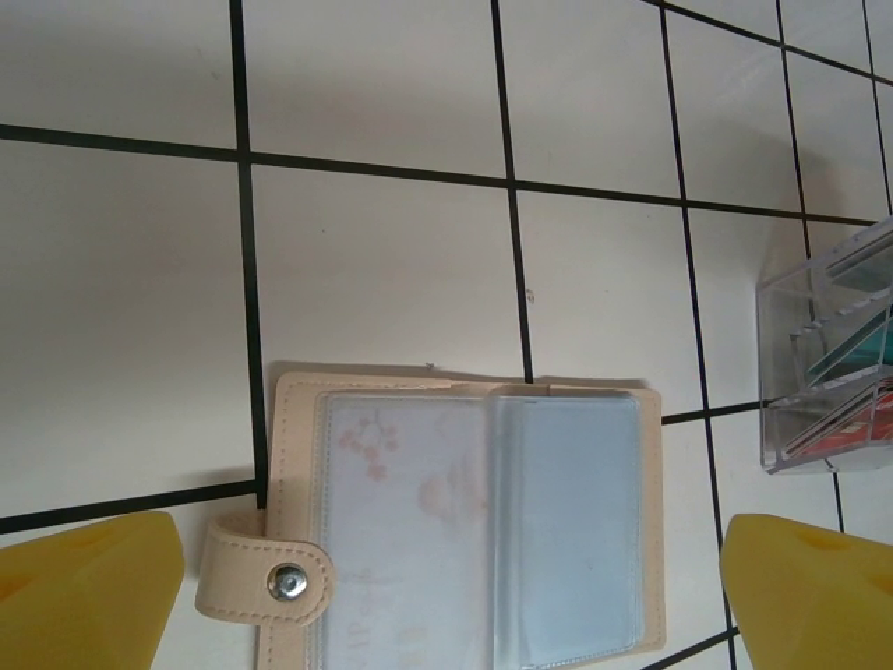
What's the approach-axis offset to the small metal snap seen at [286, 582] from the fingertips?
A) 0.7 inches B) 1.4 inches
B
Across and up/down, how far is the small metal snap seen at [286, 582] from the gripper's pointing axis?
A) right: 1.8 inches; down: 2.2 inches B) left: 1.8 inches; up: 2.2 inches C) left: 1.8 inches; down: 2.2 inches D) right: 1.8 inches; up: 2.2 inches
C
